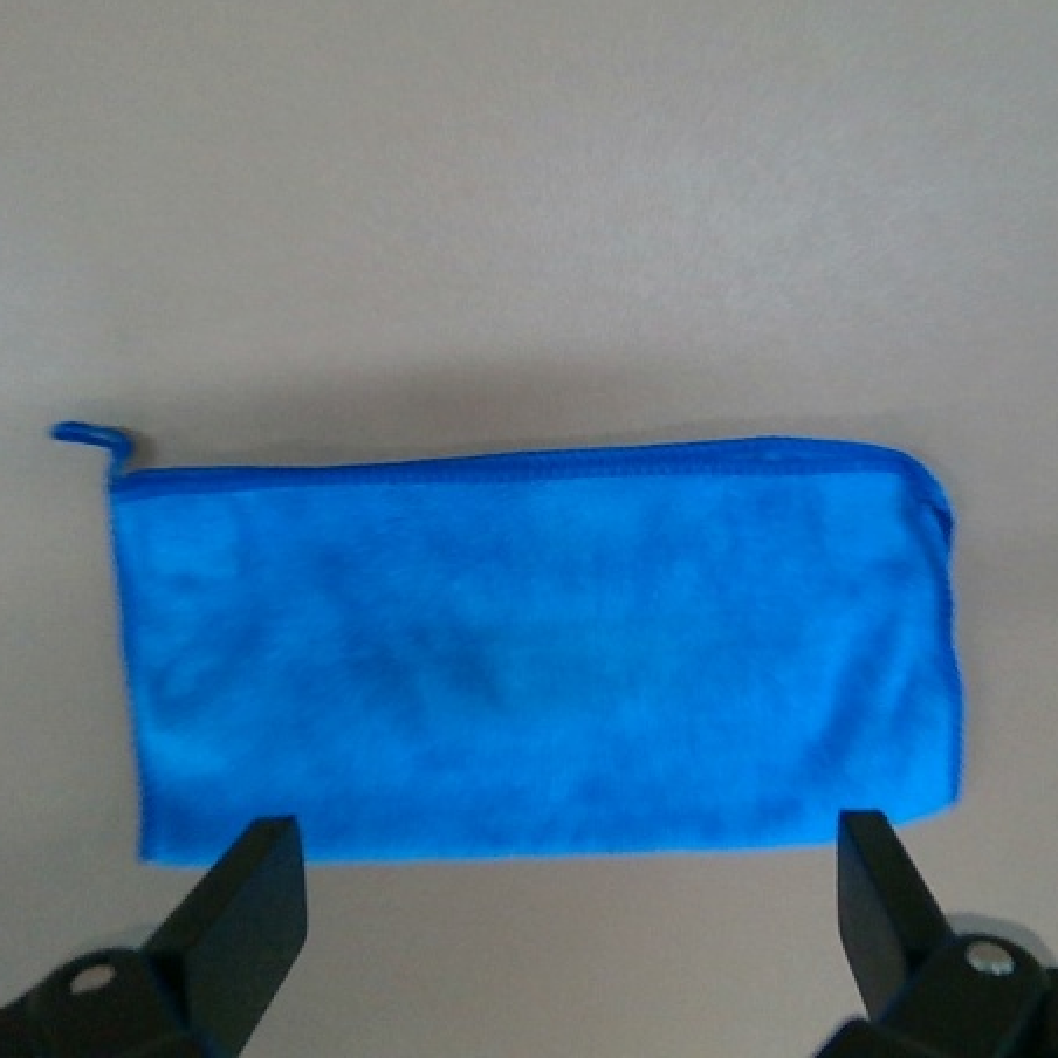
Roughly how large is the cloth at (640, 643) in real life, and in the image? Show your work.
Real span ≈ 28.5 cm
Edge pixels: (122, 643), (951, 643)
Span in pixels = 951 − 122 = 829 px
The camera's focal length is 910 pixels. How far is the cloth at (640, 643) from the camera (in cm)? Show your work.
Depth = focal length × real span / span in pixels = 910 × 28.5 / 829 = 31.3 cm
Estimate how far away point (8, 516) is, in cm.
30.7
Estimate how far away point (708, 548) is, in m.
0.31
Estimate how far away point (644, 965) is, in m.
0.34
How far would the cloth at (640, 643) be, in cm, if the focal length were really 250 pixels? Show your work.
Depth = focal length × real span / span in pixels = 250 × 28.5 / 829 = 8.6 cm
